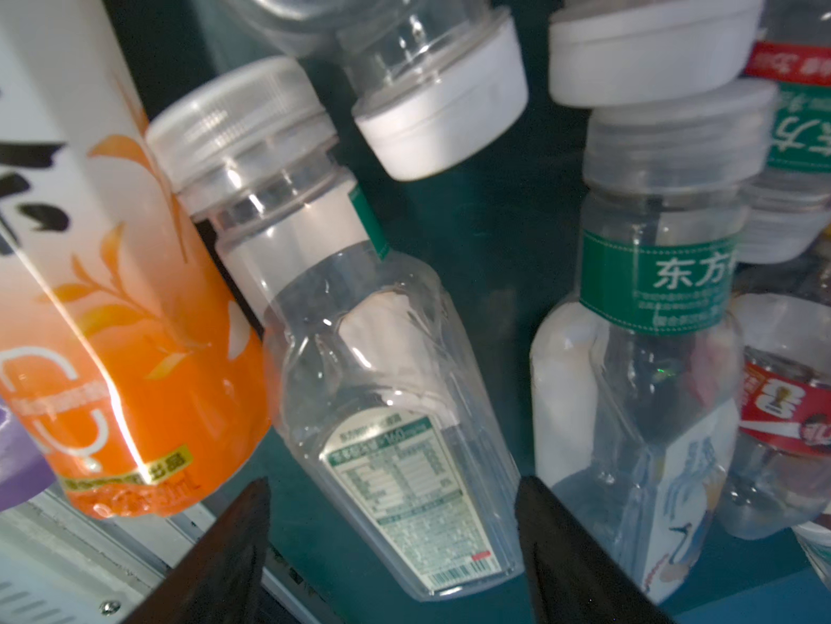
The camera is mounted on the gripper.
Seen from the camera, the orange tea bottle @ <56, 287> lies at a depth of 0.067 m.
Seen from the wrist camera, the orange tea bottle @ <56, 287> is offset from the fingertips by 0.061 m left.
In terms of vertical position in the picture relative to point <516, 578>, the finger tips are further up.
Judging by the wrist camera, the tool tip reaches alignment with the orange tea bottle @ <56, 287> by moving up.
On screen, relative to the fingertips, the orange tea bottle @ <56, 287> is higher.
